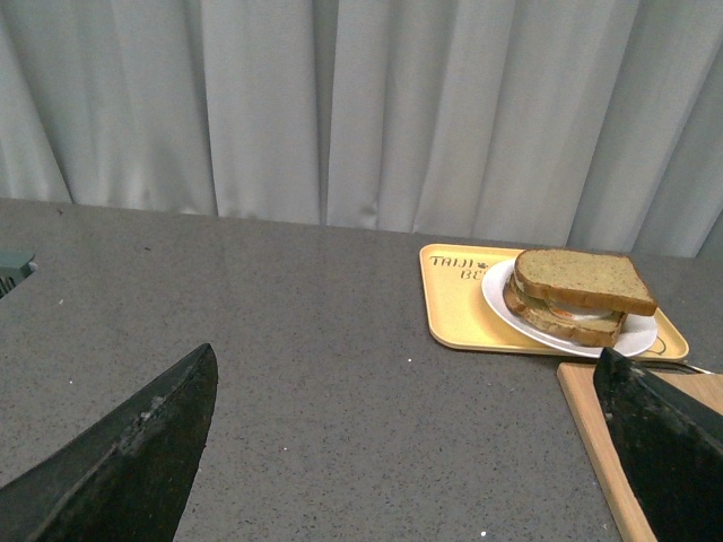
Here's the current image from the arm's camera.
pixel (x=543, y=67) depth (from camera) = 592 mm
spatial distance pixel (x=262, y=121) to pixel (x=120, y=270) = 290 mm
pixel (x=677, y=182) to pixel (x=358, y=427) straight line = 634 mm
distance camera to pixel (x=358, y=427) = 412 mm
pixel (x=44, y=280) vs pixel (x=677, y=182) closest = pixel (x=44, y=280)
